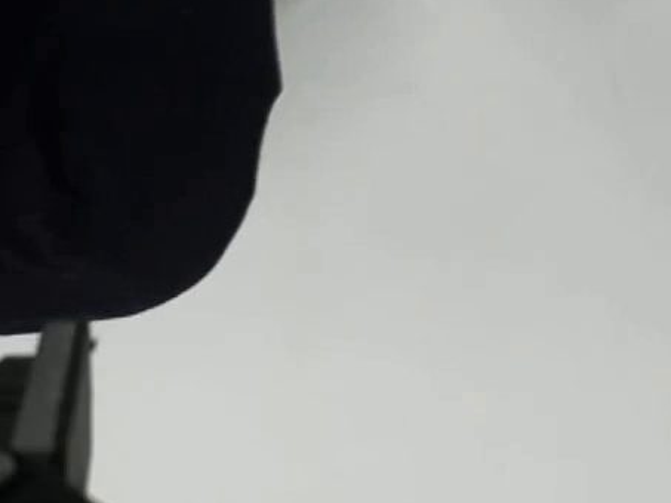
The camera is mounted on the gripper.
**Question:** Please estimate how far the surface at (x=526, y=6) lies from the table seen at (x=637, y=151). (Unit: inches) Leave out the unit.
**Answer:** 3.9

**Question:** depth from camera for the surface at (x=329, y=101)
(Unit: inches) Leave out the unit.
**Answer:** 22.2

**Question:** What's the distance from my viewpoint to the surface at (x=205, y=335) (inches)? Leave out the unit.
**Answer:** 24.5

